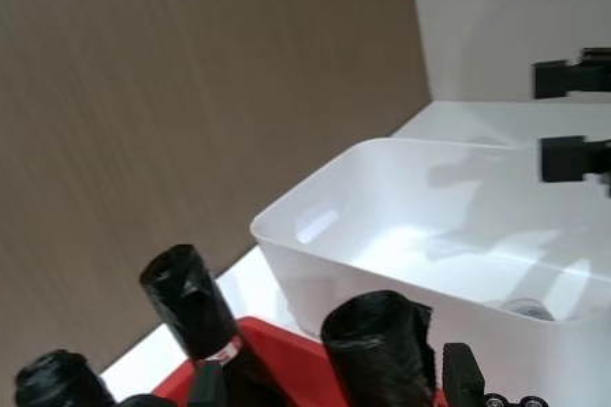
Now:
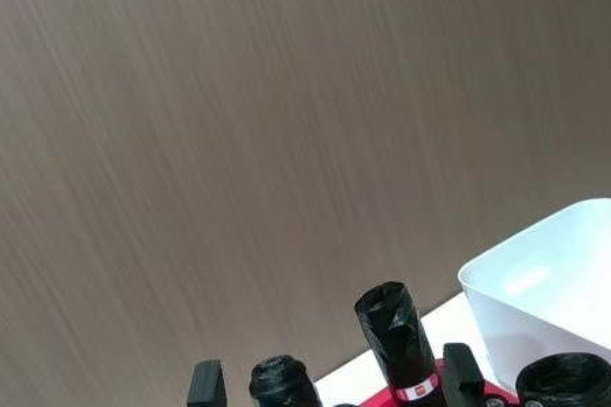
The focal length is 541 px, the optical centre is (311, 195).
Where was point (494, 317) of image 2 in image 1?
[290, 267]
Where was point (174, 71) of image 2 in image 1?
out of view
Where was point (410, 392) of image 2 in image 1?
[213, 361]
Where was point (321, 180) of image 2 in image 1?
[88, 140]
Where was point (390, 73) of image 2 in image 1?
[157, 14]
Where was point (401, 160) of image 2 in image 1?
[179, 112]
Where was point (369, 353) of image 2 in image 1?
[163, 326]
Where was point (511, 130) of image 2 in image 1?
[290, 77]
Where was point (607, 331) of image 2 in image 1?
[391, 262]
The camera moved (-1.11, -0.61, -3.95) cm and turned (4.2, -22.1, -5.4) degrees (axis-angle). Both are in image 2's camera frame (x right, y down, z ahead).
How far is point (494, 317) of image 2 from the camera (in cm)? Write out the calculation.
Match in image 1: (290, 267)
Lens distortion: small
With the camera's turn undone = (290, 267) rotated by (-4.2, 22.1, 5.4) degrees = (498, 322)
Shift in y = 322 - 317 = 5 px, too small to triangulate
Estimated depth ~ 45.7 cm
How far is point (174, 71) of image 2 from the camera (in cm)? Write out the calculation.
Match in image 1: out of view, so can't triangulate
Estimated depth ~ 50.3 cm
